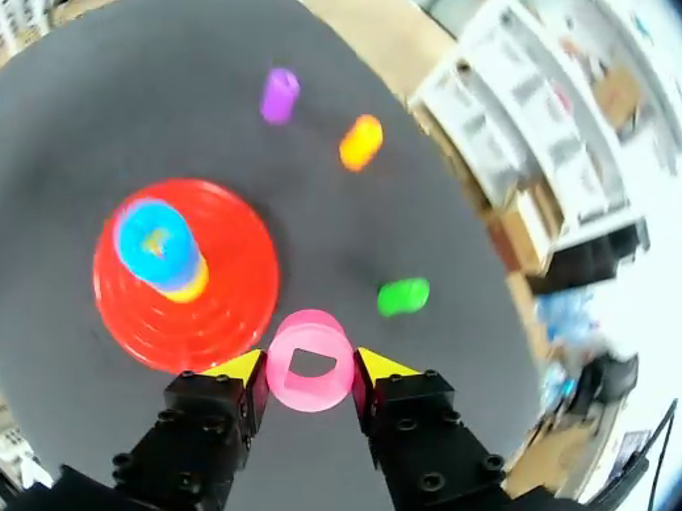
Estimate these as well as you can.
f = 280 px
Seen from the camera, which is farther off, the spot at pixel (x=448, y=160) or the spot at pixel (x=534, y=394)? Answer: The spot at pixel (x=448, y=160).
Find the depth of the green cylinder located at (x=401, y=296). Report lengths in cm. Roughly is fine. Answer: 26 cm.
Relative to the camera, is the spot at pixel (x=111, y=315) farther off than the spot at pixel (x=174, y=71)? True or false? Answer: False.
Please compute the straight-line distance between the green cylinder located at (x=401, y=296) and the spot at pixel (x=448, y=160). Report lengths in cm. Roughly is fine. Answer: 158 cm.
